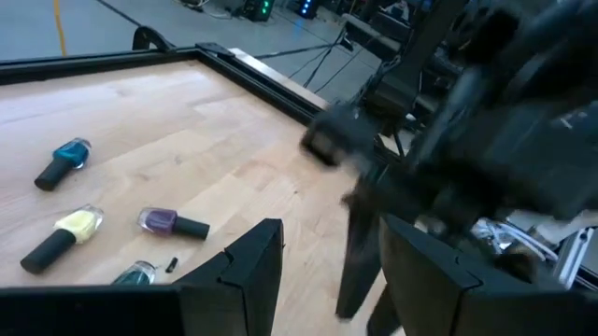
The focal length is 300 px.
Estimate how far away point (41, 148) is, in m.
0.297
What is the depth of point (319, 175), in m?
0.463
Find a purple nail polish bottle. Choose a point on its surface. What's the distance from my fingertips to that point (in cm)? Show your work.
Where the fingertips would meet: pixel (329, 223), depth ~ 11.0 cm
Purple nail polish bottle: pixel (161, 220), depth ~ 27.3 cm
Ahead = object depth - fingertip depth = 27.3 - 11.0 = 16.3 cm
Right of the fingertips ~ -13.7 cm
Down from the fingertips ~ 2.6 cm
Straight-line distance = sqrt(ahead**2 + right**2 + down**2) = sqrt(16.3**2 + (-13.7)**2 + 2.6**2) = 21.5 cm
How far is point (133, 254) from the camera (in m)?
0.253
